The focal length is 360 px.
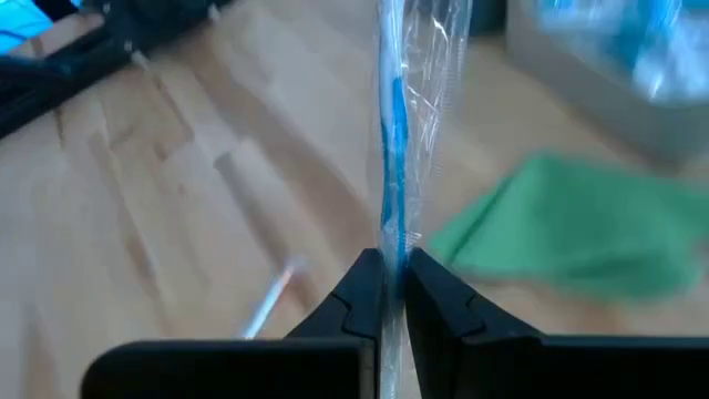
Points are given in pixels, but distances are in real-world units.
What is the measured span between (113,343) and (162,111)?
0.24 metres

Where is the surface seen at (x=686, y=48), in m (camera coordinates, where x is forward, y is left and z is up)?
(0.234, -0.213, 0.099)

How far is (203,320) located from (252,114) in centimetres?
20.3

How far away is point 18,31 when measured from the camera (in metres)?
0.53

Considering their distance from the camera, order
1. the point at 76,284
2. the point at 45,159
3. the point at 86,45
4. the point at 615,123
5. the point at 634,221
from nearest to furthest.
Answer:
the point at 634,221
the point at 615,123
the point at 76,284
the point at 45,159
the point at 86,45

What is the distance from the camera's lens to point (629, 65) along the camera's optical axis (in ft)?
0.85

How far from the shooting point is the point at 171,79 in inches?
16.54

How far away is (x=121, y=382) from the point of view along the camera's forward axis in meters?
0.04

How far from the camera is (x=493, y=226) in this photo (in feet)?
0.82

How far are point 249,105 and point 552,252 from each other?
0.31m

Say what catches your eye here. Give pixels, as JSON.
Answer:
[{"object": "clear-wrapped blue toothbrush", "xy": [393, 133]}]

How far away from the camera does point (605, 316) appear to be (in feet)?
0.74

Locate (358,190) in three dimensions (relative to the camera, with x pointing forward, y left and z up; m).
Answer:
(0.302, 0.003, 0.007)

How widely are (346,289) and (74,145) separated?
460 millimetres

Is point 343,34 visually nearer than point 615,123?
No

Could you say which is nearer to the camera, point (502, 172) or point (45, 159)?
point (502, 172)

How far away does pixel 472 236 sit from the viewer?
0.25 meters

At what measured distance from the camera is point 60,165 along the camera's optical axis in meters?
0.39
